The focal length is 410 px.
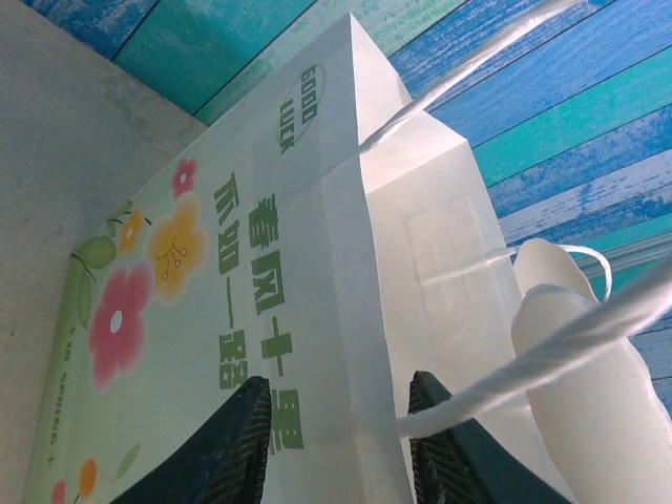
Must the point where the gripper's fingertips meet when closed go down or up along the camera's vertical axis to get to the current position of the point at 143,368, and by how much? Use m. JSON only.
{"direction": "down", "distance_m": 0.020}

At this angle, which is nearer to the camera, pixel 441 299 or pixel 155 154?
pixel 441 299

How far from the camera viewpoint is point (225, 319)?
0.155 meters

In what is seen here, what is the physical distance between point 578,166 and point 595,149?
0.113 feet

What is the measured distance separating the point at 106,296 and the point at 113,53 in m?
0.290

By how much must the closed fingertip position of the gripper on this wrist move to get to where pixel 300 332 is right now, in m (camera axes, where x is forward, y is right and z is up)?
(0.032, -0.012, 0.008)

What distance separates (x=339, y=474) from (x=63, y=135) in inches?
13.71

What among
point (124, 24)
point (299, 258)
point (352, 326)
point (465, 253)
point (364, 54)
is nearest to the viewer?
point (352, 326)

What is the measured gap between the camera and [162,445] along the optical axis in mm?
161

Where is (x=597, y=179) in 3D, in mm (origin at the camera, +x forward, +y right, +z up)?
(625, 401, 113)

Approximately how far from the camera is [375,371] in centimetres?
10.6

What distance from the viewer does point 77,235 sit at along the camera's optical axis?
1.012ft

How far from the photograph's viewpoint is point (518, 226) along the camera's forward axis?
72.7 centimetres

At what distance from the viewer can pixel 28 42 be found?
0.332 m

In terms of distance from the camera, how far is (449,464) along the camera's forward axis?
6.4 cm

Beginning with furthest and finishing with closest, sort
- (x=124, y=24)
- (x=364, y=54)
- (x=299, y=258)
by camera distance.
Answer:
(x=124, y=24)
(x=364, y=54)
(x=299, y=258)

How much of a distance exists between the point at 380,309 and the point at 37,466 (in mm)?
246

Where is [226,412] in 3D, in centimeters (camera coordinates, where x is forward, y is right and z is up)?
(7.3, -2.0, -2.9)

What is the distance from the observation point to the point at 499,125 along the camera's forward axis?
0.524 m

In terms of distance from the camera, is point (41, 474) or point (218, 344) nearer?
point (218, 344)

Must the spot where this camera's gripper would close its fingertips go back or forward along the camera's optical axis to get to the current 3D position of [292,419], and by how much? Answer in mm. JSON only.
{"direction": "forward", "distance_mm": 26}

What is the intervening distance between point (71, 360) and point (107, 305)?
46 mm

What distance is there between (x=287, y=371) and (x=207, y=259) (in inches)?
2.81

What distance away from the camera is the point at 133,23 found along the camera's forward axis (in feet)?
1.248

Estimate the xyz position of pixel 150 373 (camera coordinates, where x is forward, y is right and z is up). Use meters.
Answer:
(0.181, -0.083, -0.054)

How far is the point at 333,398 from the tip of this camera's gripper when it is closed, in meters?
0.019

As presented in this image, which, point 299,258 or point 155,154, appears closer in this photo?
point 299,258
